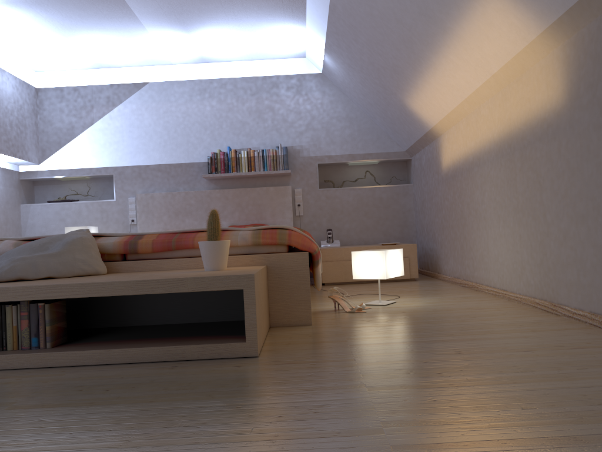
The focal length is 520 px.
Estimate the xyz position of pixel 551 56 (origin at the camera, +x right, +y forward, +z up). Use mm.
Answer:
(1176, 2450, 797)

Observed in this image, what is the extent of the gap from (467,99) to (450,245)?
1.28 metres

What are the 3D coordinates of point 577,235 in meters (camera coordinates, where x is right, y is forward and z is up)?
(1.22, 2.30, -0.04)

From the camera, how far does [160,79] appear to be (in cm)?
565

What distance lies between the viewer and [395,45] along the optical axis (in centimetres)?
368

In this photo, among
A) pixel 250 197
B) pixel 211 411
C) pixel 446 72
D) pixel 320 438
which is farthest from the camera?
pixel 250 197

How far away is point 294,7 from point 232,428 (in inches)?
156

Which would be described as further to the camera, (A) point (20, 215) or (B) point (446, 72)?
(A) point (20, 215)

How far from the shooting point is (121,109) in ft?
18.5

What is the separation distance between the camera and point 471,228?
147 inches

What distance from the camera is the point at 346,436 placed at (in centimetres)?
111

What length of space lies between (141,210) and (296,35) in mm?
2392

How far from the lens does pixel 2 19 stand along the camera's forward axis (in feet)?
14.2

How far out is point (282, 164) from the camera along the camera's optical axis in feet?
17.8

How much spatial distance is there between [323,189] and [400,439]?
4599 mm

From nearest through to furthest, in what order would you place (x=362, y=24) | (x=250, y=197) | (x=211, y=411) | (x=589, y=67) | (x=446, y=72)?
(x=211, y=411)
(x=589, y=67)
(x=446, y=72)
(x=362, y=24)
(x=250, y=197)

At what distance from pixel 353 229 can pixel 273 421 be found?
4435 millimetres

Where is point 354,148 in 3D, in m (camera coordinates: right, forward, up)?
(0.58, 5.62, 0.83)

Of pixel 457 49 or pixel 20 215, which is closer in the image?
pixel 457 49

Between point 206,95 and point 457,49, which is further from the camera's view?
point 206,95

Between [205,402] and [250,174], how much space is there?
4.12m

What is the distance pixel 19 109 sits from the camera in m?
5.27

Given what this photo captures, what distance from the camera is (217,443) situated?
111cm
